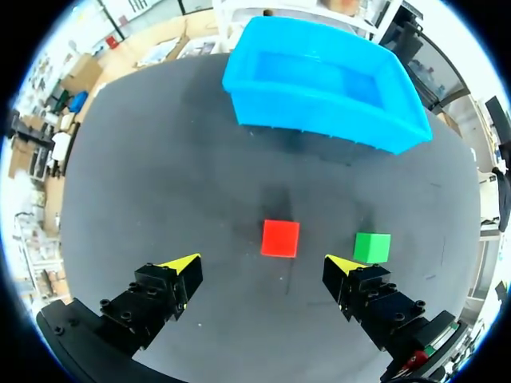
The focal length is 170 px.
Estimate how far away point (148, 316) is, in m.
0.040
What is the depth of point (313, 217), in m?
0.166
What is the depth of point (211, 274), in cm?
15.7
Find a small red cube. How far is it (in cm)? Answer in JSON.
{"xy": [281, 234], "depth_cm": 13.6}
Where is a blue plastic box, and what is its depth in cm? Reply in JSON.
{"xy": [307, 76], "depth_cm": 19.0}
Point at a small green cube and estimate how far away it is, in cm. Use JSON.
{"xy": [371, 246], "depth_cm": 13.5}
